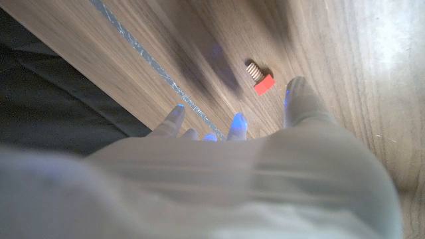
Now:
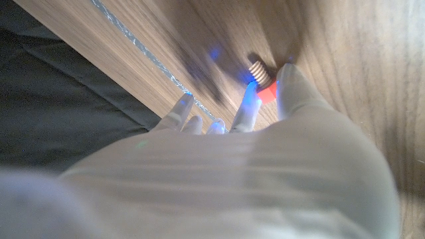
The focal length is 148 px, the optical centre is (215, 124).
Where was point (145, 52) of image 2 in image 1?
[151, 62]
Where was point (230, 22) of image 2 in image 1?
[231, 32]
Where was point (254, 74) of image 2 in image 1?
[249, 73]
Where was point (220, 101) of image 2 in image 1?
[217, 103]
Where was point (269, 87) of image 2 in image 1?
[262, 82]
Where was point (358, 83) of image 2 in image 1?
[325, 74]
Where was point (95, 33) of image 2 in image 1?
[101, 47]
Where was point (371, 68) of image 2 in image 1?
[331, 60]
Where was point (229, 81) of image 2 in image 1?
[227, 83]
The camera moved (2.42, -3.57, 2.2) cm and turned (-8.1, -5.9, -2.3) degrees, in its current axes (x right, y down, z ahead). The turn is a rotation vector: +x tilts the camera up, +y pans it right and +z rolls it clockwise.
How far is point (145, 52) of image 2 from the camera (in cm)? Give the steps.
Same point in image 1: (151, 62)
Lens distortion: small, but non-square pixels can throw off triangulation
Depth ≈ 21.4 cm
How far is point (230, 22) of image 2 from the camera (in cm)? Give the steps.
Same point in image 1: (231, 32)
Lens distortion: small, but non-square pixels can throw off triangulation
Depth ≈ 11.9 cm
